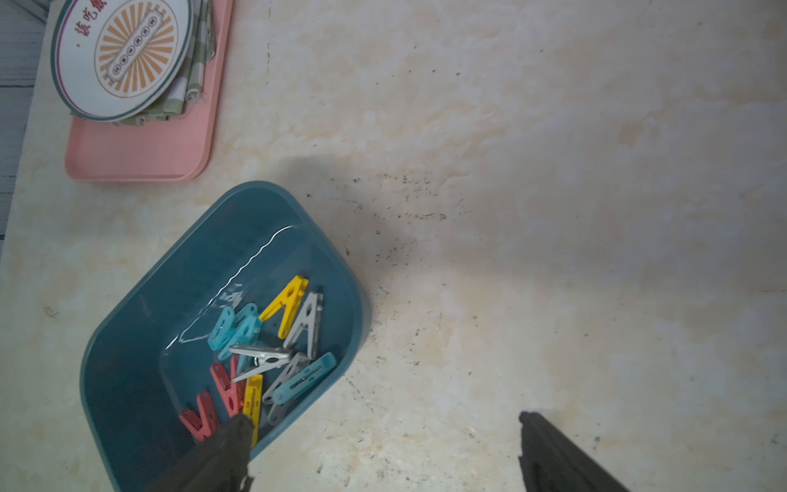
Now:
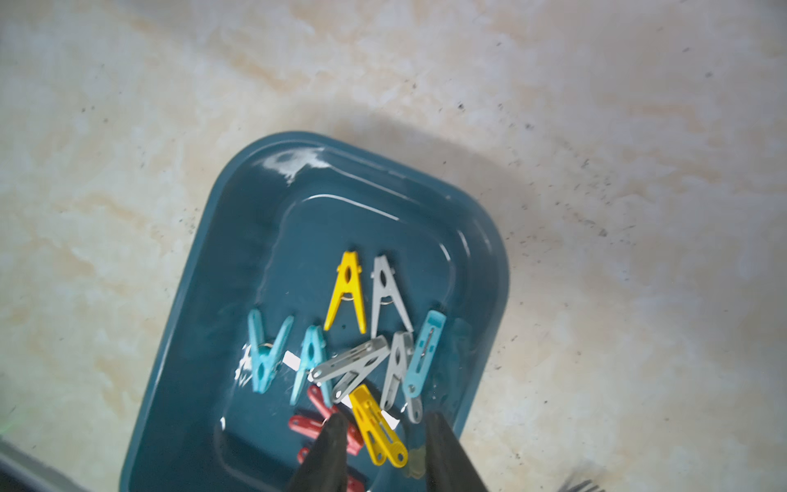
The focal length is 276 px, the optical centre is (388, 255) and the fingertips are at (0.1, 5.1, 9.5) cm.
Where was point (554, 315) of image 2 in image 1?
[439, 297]
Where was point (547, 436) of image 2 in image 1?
[487, 403]
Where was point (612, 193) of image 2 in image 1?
[434, 186]
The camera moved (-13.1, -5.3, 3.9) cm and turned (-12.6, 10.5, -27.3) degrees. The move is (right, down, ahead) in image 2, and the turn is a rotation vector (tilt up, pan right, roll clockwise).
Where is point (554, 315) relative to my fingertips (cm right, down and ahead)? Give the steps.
Match in image 1: (439, 297)
Lens distortion: small
Corrected for the turn = (439, 297) rotated by (12.6, -10.5, 27.3) degrees = (379, 244)
Disparity in x = 379 - 554 = -175 px
Pixels from centre = 379 - 388 = -9 px
Depth = (focal length * move right - pixels from centre * move ahead) / disparity = (276 * (-13.1) - (-9) * 3.9) / (-175) = (-3615.6 - (-35.1)) / (-175) = -3580.5 / (-175) = 20.5 cm
Right of the camera: about 12.4 cm
Down from the camera: about 4.1 cm
From the fingertips = (right, down, depth) - fingertips = (12.4, 4.1, 20.5) - (0.1, 5.1, 9.5) = (12.3, -1.0, 11.0) cm
Between the fingers? no
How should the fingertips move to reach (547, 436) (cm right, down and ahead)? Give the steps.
Match in image 1: (487, 403)
Lens distortion: small
Corrected for the turn = (487, 403) rotated by (12.6, -10.5, 27.3) degrees = (373, 345)
Disparity in x = 373 - 547 = -174 px
Pixels from centre = 373 - 388 = -15 px
Depth = (focal length * move right - pixels from centre * move ahead) / disparity = (276 * (-13.1) - (-15) * 3.9) / (-174) = (-3615.6 - (-58.5)) / (-174) = -3557.1 / (-174) = 20.4 cm
Right of the camera: about 11.7 cm
Down from the camera: about 12.4 cm
From the fingertips = (right, down, depth) - fingertips = (11.7, 12.4, 20.4) - (0.1, 5.1, 9.5) = (11.6, 7.3, 10.9) cm
Between the fingers? no
